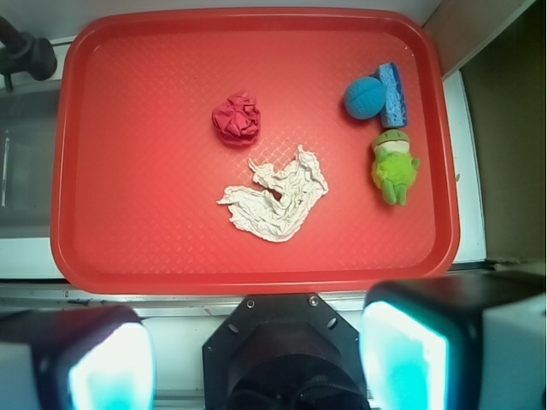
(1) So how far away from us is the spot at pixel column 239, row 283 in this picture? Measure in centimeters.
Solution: Somewhere near 26.7cm.
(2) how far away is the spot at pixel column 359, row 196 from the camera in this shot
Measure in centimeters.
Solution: Its depth is about 29.2cm.
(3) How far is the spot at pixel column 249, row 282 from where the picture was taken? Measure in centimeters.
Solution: Its depth is about 26.7cm.
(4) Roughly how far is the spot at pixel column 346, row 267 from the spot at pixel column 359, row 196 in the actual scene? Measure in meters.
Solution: ~0.075m
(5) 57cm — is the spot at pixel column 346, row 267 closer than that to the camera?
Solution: Yes.
